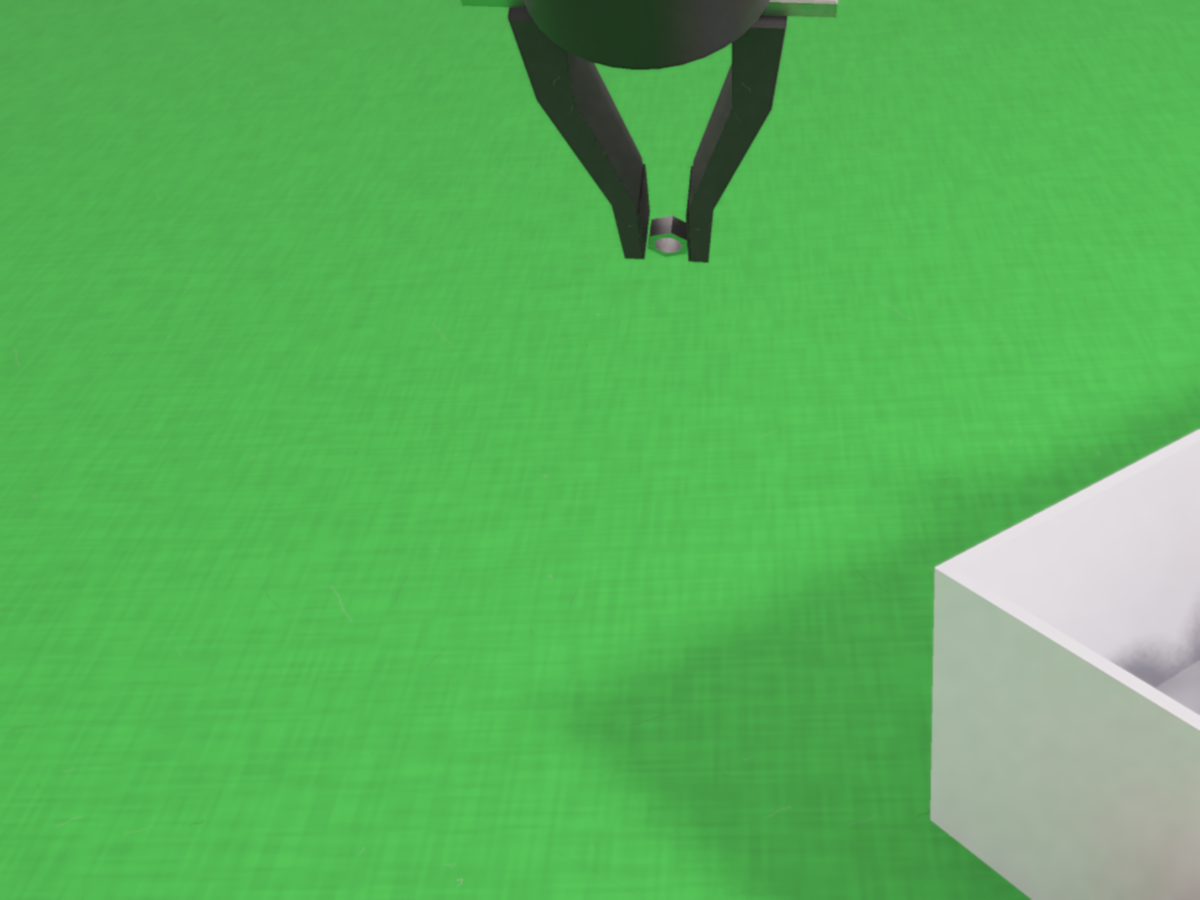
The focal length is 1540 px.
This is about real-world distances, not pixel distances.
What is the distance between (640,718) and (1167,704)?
25.5 cm

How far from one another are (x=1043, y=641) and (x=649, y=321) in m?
0.532

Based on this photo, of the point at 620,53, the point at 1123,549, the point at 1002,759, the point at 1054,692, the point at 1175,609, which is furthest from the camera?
the point at 1175,609

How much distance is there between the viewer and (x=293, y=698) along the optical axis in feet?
2.297

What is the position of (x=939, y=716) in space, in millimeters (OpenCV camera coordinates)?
(125, 98, 567)

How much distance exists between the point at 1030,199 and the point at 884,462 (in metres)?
0.378

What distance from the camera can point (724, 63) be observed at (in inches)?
57.62

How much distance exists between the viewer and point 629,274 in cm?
106.6

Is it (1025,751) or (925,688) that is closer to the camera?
(1025,751)

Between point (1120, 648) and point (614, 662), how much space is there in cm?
21.9

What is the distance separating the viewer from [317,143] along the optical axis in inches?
54.17

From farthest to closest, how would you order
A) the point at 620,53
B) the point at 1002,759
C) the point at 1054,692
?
the point at 1002,759, the point at 1054,692, the point at 620,53

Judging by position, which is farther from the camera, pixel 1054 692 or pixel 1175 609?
pixel 1175 609

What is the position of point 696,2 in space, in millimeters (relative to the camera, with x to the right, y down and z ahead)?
(22, -102, 350)

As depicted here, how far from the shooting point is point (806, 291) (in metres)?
1.016

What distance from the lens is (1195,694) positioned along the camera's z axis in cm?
64.0

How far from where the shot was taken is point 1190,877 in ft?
1.580

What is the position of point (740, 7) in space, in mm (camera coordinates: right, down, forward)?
(33, -104, 361)

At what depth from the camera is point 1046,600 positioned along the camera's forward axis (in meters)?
0.575

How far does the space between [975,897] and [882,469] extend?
0.981ft

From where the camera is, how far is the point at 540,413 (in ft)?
2.979

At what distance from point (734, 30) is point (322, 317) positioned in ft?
2.372

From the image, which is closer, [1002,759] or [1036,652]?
[1036,652]
